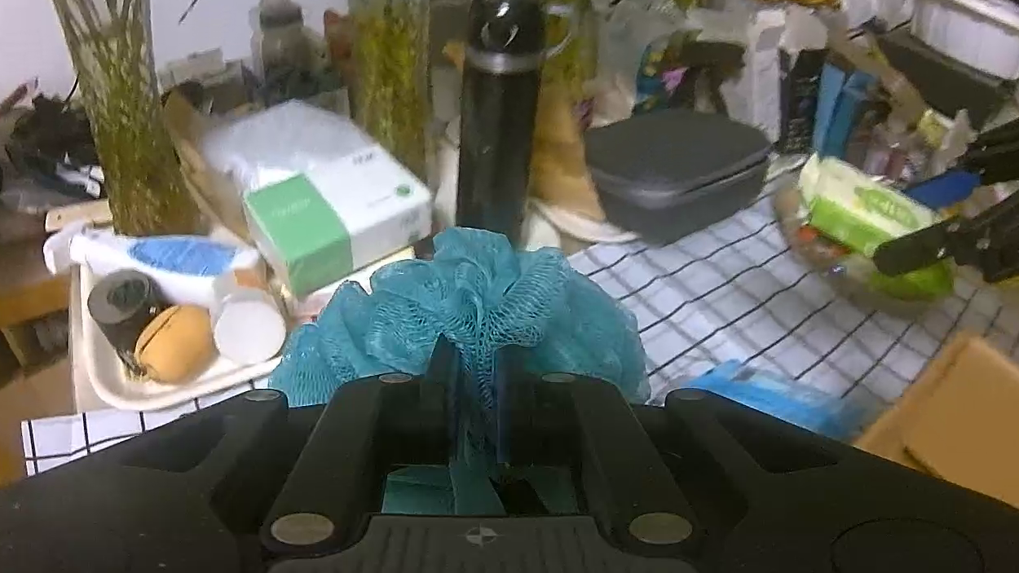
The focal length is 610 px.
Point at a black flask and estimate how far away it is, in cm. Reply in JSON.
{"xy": [505, 25], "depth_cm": 43.2}
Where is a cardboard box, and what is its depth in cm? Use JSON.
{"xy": [976, 422], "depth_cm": 23.4}
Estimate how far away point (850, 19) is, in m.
0.85
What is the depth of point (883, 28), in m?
0.71
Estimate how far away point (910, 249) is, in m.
0.24
